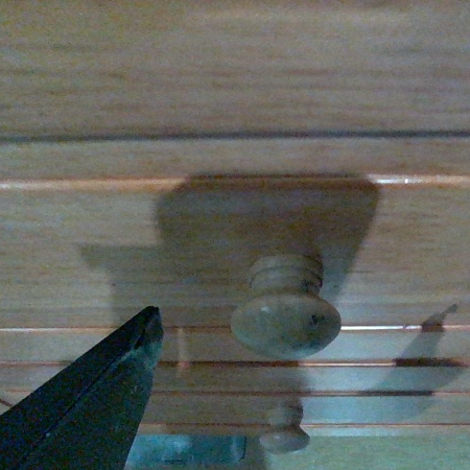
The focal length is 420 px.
How far apart are the fingertips and the small round knob at (285, 323) (inches)? Tell me briefly.
=> Looks like 0.8 inches.
